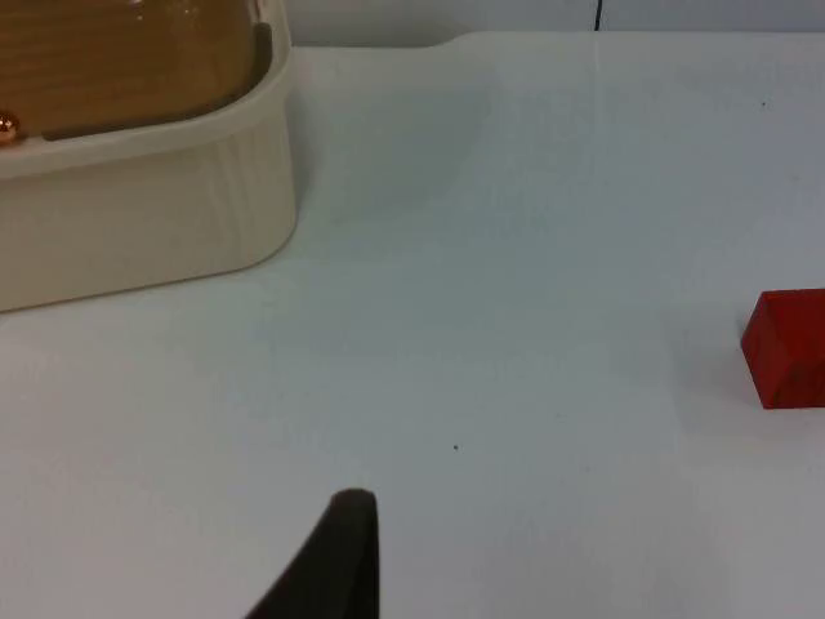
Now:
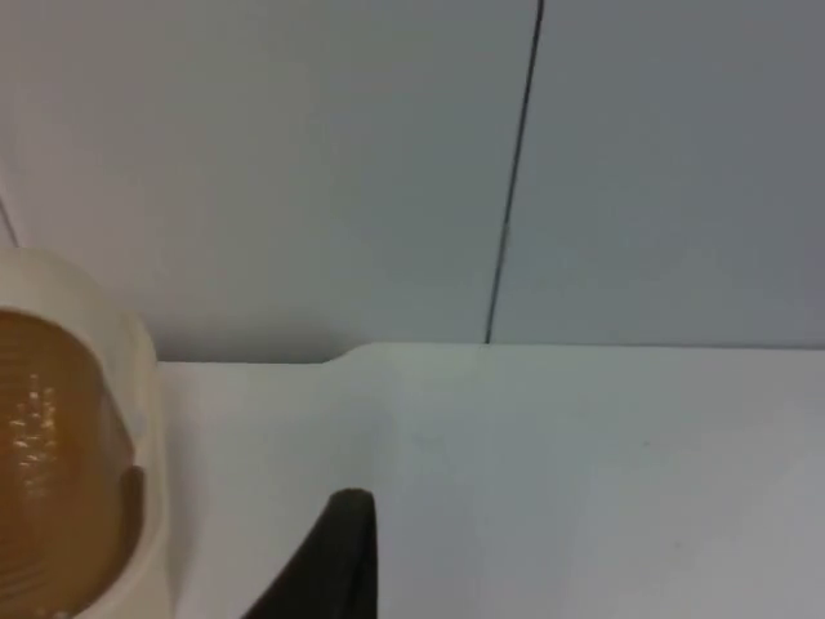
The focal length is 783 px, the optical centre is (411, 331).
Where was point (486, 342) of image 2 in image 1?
[596, 29]
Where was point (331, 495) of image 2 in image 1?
[438, 143]
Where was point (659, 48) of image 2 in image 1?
out of view
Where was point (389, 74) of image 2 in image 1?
out of view
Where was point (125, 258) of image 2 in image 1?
out of view
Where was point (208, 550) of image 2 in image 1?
[321, 181]
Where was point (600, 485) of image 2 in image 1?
[712, 136]
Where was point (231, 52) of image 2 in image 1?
out of view
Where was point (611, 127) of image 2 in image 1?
out of view
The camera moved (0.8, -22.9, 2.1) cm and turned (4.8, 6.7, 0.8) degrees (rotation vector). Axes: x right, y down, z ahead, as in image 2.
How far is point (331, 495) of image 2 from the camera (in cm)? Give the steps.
Match in image 1: (438, 143)
Lens distortion: small
Corrected for the turn = (438, 143) rotated by (-4.8, -6.7, -0.8) degrees = (344, 211)
Shift in y = 211 - 495 = -284 px
Pixels from centre = 211 - 331 = -120 px
Depth = (focal length × move down - pixels from centre × move ahead) / shift = (783 × (-22.9) - (-120) × 2.1) / (-284) = (-17930.7 - (-252)) / (-284) = -17678.7 / (-284) = 62.2 cm
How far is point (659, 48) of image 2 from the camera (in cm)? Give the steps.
Match in image 1: out of view, so can't triangulate
Estimated depth ≈ 53.5 cm
